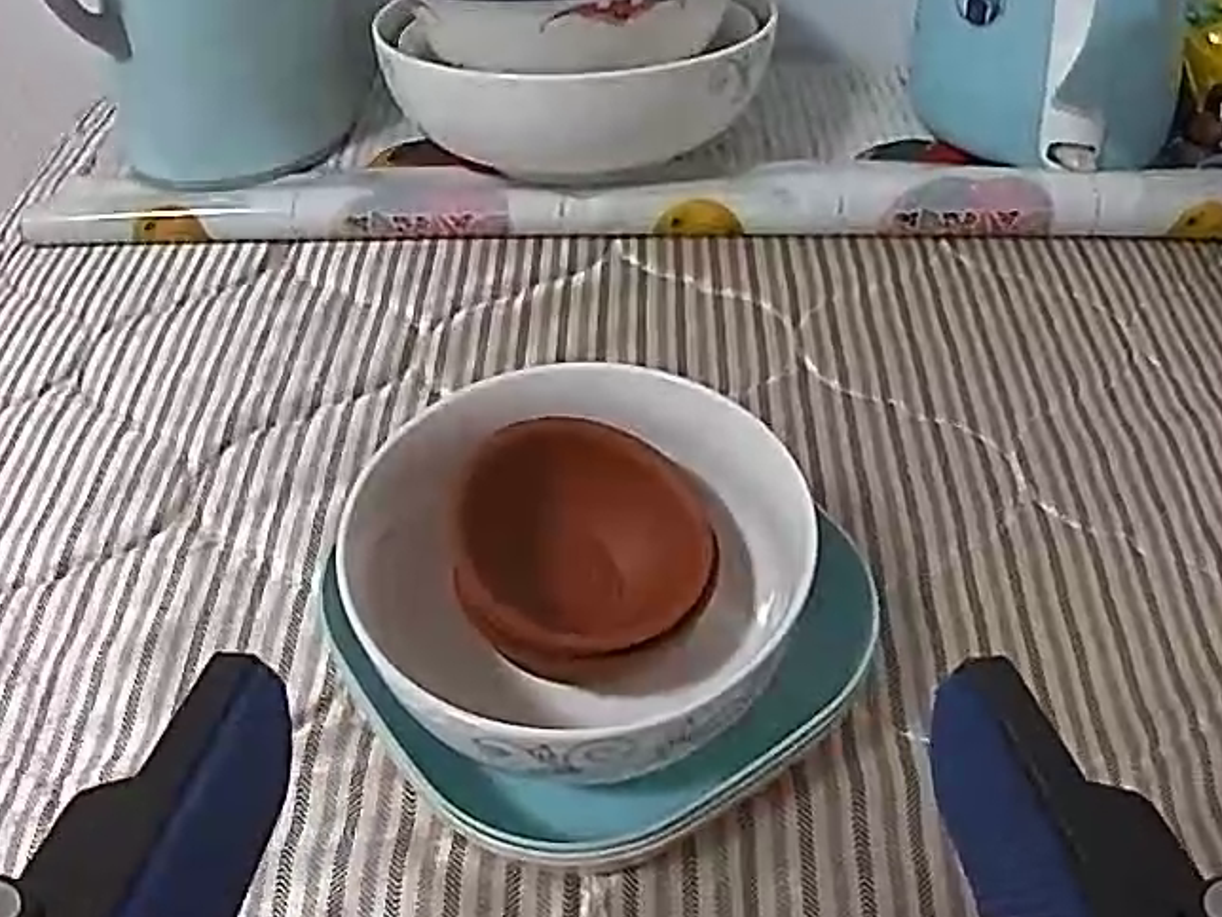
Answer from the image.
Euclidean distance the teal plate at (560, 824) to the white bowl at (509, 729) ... 1.4 inches
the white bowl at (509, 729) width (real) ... 4.8 inches
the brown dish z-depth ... 12.5 inches
